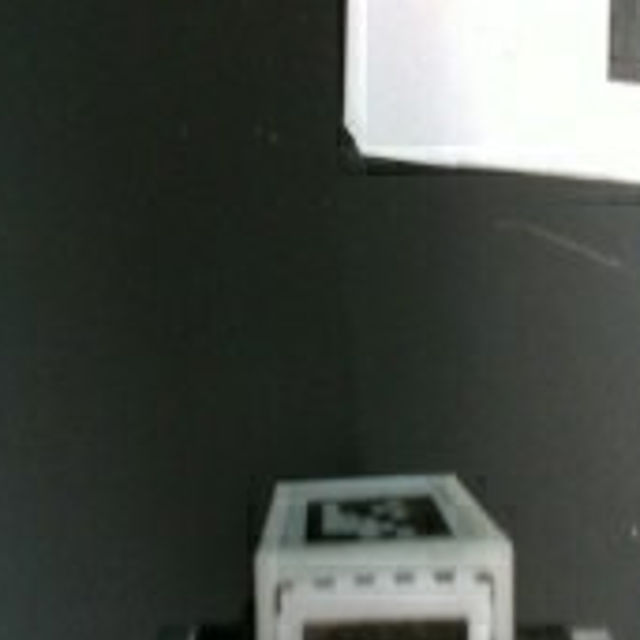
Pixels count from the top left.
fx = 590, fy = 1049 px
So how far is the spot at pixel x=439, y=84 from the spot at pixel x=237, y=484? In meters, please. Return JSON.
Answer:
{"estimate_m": 0.060}
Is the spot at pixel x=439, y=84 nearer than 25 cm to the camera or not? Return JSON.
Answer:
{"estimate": true}
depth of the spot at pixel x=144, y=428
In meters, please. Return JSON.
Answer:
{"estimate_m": 0.116}
